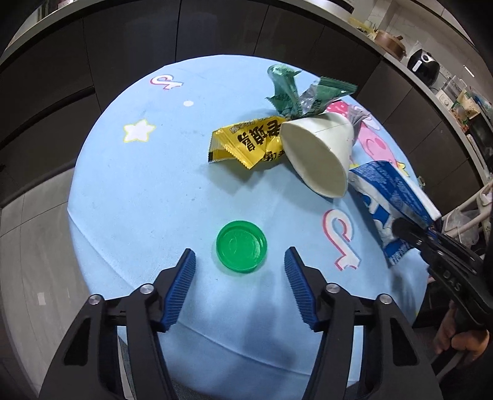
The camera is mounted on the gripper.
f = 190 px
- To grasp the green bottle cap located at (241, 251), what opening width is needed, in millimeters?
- 38mm
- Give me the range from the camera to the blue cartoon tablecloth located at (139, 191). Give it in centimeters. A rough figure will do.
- 14cm
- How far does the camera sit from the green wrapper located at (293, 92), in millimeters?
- 148mm
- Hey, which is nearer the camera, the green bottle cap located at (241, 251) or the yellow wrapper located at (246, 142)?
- the green bottle cap
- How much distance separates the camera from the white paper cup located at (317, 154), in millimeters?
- 150mm
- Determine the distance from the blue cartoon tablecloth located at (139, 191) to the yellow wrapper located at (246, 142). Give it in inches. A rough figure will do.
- 4in
